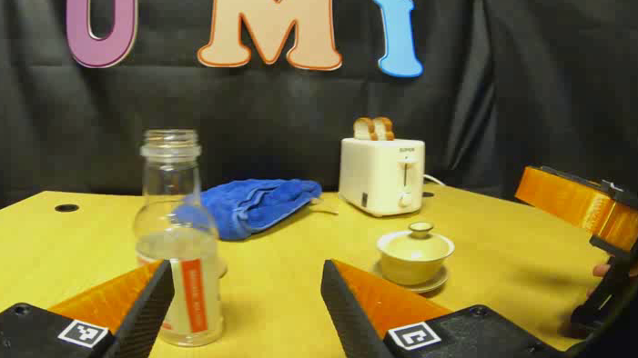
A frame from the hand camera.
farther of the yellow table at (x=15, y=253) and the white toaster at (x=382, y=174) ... the white toaster
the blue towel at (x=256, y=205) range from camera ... 47.1 cm
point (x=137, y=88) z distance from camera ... 51.8 cm
